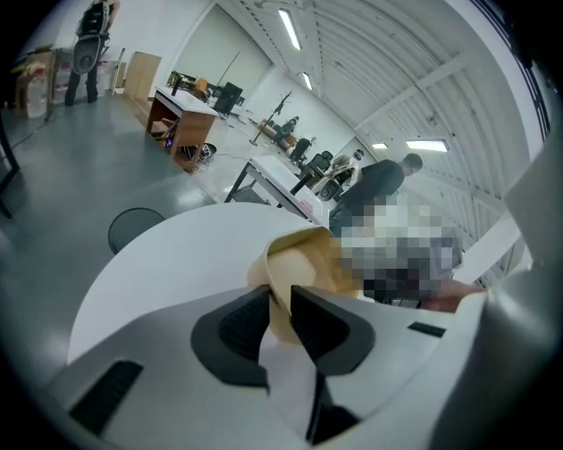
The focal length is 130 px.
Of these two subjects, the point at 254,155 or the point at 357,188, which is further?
the point at 254,155

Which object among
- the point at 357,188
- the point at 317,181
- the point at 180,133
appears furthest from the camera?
the point at 317,181

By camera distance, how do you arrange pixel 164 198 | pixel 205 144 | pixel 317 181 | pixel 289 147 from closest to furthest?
pixel 164 198 < pixel 205 144 < pixel 317 181 < pixel 289 147

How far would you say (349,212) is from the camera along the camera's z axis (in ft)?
4.22

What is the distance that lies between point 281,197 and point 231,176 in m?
1.38

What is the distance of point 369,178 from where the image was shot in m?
1.14

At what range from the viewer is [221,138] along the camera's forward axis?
237.8 cm

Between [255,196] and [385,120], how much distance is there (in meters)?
3.83

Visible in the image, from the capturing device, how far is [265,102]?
407.9cm

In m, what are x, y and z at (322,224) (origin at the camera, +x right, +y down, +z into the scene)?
(0.261, -0.003, 0.849)

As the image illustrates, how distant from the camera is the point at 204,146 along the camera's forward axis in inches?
62.87

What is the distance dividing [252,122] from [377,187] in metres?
5.54

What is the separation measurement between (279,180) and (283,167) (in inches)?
12.63

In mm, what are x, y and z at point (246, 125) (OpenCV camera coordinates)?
(-1285, -3671, 4215)

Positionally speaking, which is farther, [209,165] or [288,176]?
[209,165]

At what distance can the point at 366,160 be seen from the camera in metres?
4.28

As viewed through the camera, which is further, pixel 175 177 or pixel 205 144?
pixel 205 144

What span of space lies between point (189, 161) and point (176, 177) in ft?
1.85

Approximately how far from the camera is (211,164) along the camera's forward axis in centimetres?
172.1

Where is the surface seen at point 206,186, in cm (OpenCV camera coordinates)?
(-88.1, -46.2, 144.5)

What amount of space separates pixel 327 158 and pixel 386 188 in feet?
7.85

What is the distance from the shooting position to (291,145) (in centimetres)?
479.6

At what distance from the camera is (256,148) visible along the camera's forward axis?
3.31 metres
